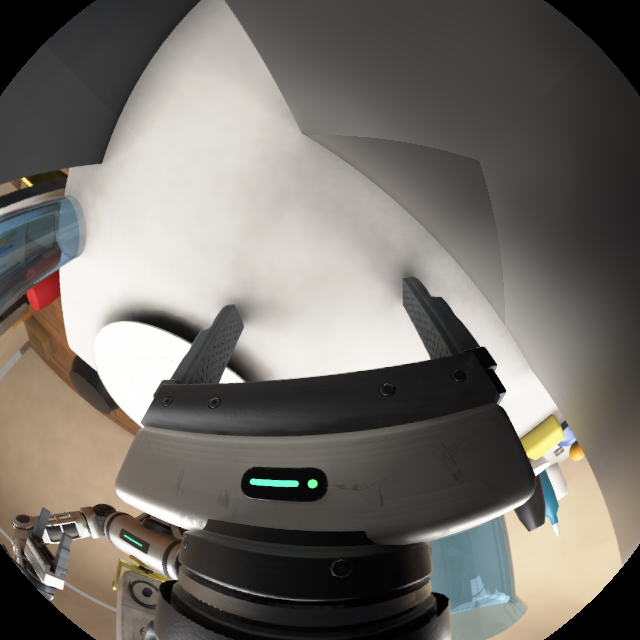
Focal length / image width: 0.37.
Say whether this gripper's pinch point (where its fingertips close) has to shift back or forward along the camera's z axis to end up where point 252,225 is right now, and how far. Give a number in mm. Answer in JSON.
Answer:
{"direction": "back", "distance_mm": 22}

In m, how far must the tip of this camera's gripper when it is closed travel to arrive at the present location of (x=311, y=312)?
0.012

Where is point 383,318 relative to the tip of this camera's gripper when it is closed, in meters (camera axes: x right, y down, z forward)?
(0.046, 0.010, 0.010)

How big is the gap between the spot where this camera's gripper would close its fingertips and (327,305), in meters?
0.009

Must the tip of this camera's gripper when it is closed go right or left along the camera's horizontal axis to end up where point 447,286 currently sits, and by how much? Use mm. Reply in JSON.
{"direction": "right", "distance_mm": 90}

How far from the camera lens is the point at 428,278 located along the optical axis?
0.145 metres

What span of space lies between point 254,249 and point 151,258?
3.33 inches

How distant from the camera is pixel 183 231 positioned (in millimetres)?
131

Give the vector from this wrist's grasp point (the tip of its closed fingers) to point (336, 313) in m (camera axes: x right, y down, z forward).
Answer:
(0.013, 0.006, 0.009)

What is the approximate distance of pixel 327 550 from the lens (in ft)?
0.082

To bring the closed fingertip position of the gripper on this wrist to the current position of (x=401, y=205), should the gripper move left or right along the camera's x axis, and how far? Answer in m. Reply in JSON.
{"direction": "right", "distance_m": 0.048}

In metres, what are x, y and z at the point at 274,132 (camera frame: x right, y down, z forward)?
(-0.025, -0.104, 0.100)

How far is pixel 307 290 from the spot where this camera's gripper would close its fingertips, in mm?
11

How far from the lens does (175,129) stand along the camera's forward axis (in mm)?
93

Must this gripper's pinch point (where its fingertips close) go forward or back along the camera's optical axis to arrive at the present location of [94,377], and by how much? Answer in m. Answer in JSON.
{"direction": "forward", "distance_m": 0.675}

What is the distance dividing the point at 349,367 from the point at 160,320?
0.166 m

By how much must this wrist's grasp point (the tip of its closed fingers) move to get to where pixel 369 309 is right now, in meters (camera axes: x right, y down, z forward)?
(0.035, 0.004, 0.006)

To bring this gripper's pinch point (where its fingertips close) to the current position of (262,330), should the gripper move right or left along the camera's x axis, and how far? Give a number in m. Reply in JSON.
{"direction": "left", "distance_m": 0.041}

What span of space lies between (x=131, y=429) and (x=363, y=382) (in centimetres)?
382.1

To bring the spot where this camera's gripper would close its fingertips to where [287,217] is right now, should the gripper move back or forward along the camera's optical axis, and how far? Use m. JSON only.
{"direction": "back", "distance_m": 0.025}
